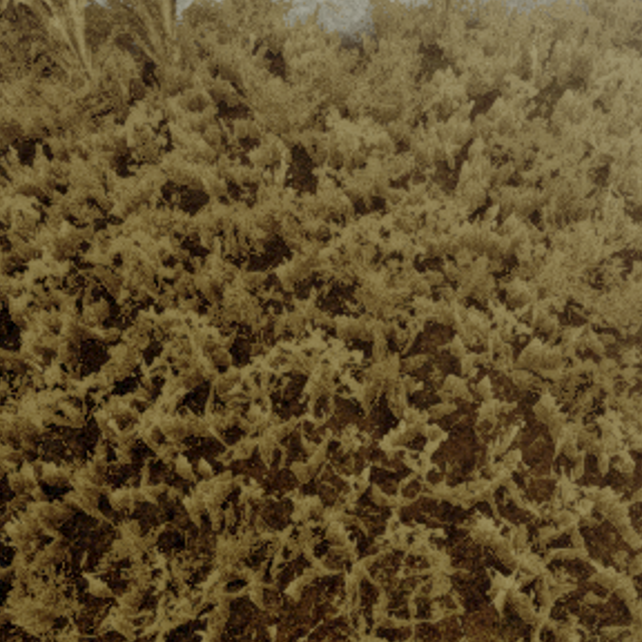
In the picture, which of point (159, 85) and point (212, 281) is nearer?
point (212, 281)

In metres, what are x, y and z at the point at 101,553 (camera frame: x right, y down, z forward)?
(-1.41, 1.51, 4.98)

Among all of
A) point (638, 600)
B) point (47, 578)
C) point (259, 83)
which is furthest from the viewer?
point (259, 83)

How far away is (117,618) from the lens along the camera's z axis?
14.2 feet

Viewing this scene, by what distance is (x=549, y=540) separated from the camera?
15.4ft

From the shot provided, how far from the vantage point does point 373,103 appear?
641 centimetres

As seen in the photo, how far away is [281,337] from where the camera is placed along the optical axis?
5.38 m

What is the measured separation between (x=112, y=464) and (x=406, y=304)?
238 centimetres

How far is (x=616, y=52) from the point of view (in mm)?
6798

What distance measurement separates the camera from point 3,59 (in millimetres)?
6841

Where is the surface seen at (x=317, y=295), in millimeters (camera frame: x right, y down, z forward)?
(-2, -223, 5820)

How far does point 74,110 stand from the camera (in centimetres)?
629

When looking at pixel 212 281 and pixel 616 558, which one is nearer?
pixel 616 558

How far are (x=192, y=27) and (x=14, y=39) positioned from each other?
5.27ft

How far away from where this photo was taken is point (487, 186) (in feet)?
19.2

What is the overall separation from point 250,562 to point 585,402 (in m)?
2.47

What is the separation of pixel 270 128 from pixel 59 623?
415 cm

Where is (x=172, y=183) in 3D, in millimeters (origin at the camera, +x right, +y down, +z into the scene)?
(-1293, -1244, 6486)

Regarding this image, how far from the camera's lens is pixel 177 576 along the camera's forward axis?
4.66 m

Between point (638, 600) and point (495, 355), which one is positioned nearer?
point (638, 600)

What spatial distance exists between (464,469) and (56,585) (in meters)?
2.79

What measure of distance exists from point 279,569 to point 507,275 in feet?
8.60

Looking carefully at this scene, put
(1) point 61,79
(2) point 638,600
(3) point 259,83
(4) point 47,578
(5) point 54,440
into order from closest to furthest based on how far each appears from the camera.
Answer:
(2) point 638,600, (4) point 47,578, (5) point 54,440, (3) point 259,83, (1) point 61,79
